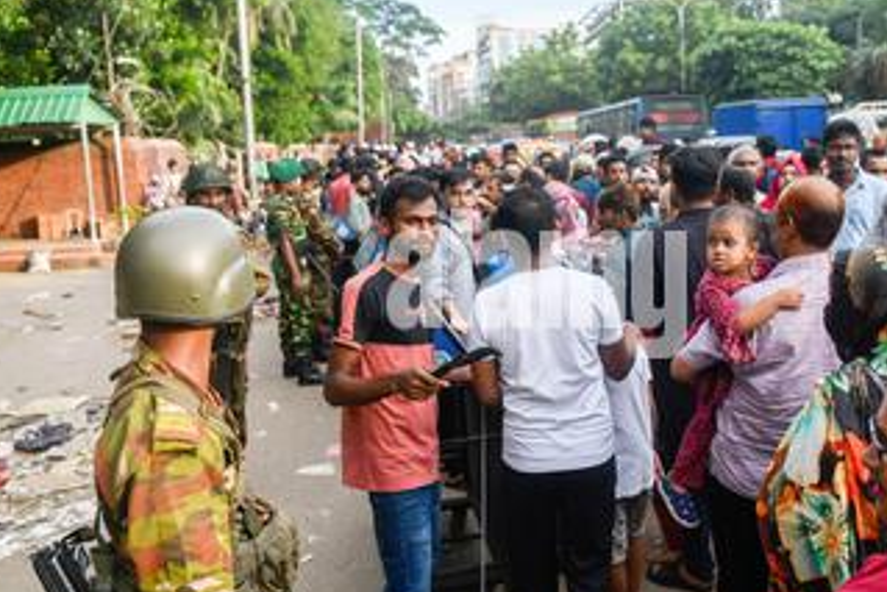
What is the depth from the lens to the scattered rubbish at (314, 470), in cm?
578.7
